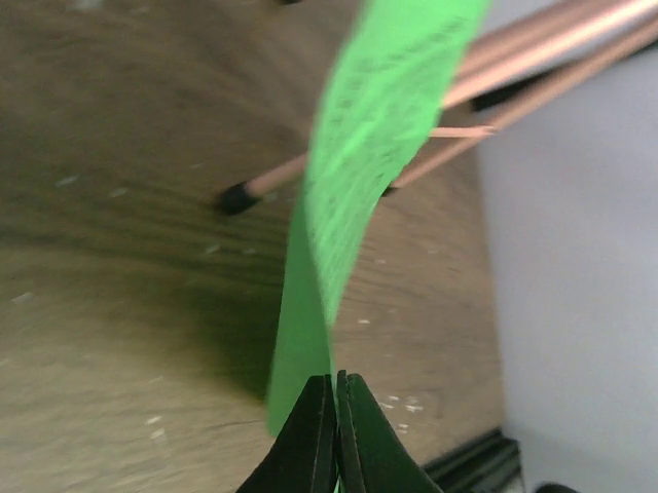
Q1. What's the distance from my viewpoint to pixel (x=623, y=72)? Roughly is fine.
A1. 0.78 m

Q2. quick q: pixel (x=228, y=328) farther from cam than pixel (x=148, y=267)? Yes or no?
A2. yes

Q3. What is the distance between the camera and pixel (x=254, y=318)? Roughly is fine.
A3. 0.29 m

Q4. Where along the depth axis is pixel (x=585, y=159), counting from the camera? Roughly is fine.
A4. 0.79 m

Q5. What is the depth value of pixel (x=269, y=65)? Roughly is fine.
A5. 0.35 m

